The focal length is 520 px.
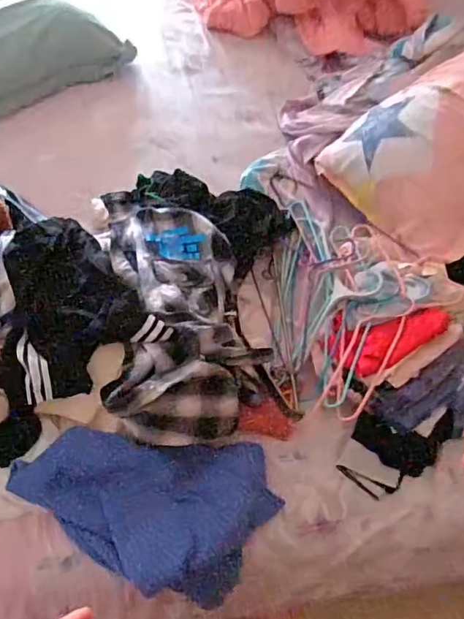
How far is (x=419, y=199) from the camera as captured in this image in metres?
1.111

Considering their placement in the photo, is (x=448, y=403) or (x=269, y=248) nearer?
(x=448, y=403)

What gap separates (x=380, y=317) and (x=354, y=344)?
0.071 metres

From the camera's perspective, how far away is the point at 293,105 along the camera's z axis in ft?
4.800

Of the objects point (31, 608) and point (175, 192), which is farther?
point (175, 192)

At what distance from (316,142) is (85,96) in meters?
0.611

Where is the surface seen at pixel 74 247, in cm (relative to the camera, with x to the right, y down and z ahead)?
(-29.4, -11.4, 96.7)

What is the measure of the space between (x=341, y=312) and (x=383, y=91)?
24.66 inches

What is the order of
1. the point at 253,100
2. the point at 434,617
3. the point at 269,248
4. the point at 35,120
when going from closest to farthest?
the point at 434,617 → the point at 269,248 → the point at 35,120 → the point at 253,100

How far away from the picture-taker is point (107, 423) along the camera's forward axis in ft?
2.950

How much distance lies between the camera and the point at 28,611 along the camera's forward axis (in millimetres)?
799

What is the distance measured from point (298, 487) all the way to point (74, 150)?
3.056 ft

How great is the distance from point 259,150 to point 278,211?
0.689 ft

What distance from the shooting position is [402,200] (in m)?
1.126

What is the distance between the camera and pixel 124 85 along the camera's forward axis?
1.435 metres

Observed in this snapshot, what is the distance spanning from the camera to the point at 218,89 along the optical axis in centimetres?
147.6

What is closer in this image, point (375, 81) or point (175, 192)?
point (175, 192)

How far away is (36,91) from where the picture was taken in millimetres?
1348

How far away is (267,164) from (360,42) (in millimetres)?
655

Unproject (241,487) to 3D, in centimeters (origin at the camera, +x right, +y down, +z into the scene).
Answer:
(1.6, 31.2, 89.7)

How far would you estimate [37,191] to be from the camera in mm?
1180

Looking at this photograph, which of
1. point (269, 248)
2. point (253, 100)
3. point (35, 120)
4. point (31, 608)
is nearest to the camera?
point (31, 608)

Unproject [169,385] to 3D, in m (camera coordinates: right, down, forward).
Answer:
(-0.101, 0.123, 0.828)
